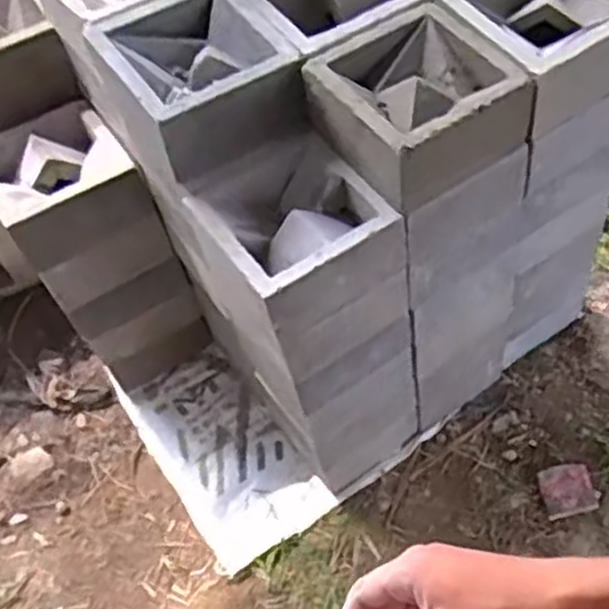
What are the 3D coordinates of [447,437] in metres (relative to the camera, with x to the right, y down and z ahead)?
(0.262, 0.243, 1.424)

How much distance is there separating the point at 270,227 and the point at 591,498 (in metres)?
0.737

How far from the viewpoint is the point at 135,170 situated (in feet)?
4.014

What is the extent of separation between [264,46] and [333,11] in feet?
0.385

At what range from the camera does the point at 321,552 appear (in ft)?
4.350

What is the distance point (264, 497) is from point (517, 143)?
74.5cm

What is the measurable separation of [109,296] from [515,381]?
743 millimetres

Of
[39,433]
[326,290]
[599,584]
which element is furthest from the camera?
[39,433]

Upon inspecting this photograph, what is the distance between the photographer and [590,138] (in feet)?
3.526

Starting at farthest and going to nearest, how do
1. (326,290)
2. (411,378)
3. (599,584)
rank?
(411,378) → (326,290) → (599,584)

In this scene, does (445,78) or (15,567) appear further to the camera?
(15,567)

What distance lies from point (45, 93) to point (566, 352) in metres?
0.989

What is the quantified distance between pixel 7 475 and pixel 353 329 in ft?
2.630

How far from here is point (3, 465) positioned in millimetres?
1530

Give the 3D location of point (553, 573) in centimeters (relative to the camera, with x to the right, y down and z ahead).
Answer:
(13.7, 14.8, 41.6)

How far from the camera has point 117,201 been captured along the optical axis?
1247 millimetres

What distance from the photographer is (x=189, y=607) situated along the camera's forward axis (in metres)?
1.325

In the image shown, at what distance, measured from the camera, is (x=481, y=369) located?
56.30 inches

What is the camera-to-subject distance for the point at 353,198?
3.343 ft

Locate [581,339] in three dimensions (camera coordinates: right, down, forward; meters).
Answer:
(0.535, 0.068, 1.493)

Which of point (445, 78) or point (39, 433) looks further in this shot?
point (39, 433)

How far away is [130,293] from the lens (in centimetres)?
139.8

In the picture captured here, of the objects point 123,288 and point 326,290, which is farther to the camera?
point 123,288
